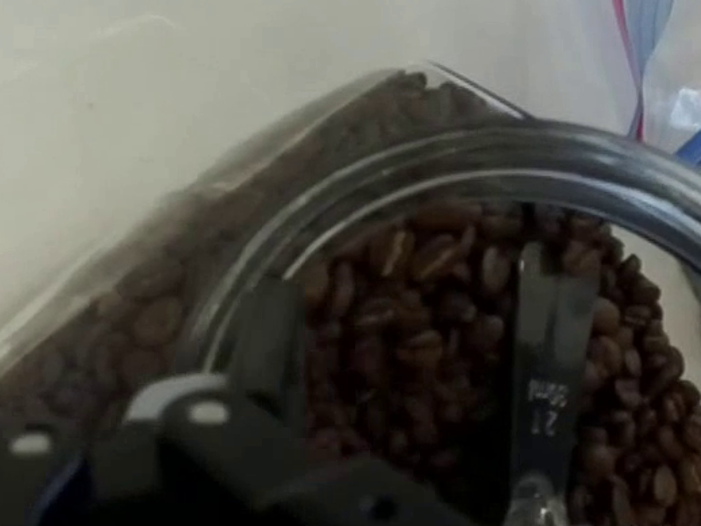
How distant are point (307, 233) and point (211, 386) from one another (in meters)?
0.062

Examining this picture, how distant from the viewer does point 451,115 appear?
0.669 ft

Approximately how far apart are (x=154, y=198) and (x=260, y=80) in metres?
0.045

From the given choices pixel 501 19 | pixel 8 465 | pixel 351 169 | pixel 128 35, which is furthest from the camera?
pixel 501 19

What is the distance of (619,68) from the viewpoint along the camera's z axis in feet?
1.135

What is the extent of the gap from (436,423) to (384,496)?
11.5cm

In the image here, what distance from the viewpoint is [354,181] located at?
18.2 centimetres

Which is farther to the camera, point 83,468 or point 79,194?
point 79,194

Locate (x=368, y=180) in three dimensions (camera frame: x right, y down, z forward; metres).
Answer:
(0.003, -0.015, 0.182)

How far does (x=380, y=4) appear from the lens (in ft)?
0.990

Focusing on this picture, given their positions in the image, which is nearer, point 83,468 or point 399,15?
point 83,468

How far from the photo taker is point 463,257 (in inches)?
7.72

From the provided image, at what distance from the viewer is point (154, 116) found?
0.267 metres

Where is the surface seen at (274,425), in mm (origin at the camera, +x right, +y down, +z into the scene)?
(-9, 19, 115)

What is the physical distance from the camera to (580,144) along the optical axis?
190 millimetres

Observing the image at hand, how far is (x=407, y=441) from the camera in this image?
207 millimetres

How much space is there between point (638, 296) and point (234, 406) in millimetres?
138

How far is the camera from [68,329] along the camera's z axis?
19.3 centimetres

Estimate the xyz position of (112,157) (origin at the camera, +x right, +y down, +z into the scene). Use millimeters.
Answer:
(-63, -28, 262)

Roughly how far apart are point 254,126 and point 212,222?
0.318ft

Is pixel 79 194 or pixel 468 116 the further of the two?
pixel 79 194

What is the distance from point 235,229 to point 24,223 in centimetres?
9.0

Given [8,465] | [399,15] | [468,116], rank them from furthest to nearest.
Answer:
[399,15] → [468,116] → [8,465]
